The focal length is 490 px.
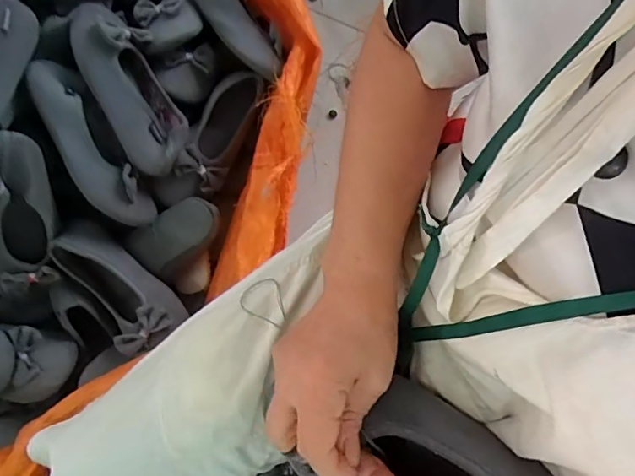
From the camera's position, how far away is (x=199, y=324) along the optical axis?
41.9cm

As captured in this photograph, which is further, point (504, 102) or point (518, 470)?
point (518, 470)

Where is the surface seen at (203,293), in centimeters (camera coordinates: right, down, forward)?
(-16.8, 8.2, 72.7)

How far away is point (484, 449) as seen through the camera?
318 mm

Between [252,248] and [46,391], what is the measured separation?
1.101 ft

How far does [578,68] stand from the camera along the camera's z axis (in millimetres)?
181

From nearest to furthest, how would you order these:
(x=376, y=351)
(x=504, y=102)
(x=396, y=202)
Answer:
(x=504, y=102)
(x=376, y=351)
(x=396, y=202)

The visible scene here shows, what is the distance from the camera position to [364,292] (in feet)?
1.044

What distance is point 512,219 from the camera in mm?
226

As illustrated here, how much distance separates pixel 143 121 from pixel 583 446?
0.602 meters

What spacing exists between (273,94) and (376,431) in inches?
17.39

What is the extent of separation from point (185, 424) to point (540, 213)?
11.17 inches

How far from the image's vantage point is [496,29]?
216 millimetres

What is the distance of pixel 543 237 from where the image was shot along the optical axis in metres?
0.227

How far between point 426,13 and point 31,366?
2.110 feet

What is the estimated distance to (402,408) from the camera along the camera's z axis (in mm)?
336

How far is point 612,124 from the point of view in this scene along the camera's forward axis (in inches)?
7.11

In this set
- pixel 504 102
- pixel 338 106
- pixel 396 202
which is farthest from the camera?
pixel 338 106

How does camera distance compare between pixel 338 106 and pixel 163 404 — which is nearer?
pixel 163 404

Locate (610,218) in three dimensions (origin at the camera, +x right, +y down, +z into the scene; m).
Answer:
(0.120, -0.008, 0.201)

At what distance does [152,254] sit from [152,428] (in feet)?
1.193

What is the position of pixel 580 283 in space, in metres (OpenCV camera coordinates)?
(0.115, 0.020, 0.215)

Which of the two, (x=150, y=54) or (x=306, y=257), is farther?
(x=150, y=54)
